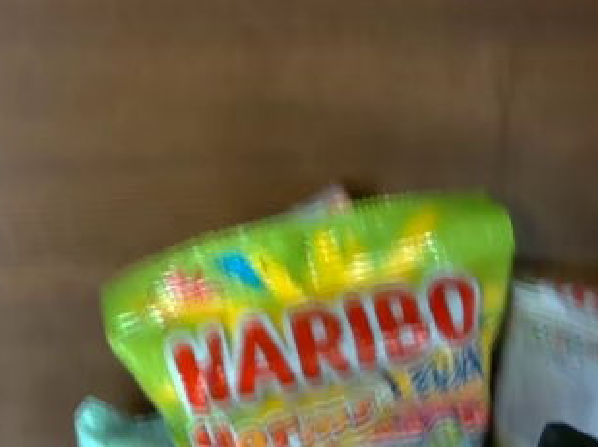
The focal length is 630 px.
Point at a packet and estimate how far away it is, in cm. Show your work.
Pixel: (302, 327)
Opposite edges: (170, 429), (504, 300)
Span in the image = sqrt((504 - 170)**2 + (429 - 300)**2) = 358 px
Actual span ~ 12.4 cm
Distance from the camera = focal length * actual span / span in the image = 630 * 12.4 / 358 = 21.8 cm
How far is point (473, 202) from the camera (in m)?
0.229
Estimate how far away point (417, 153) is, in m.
0.268
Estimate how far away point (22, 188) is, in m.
0.255
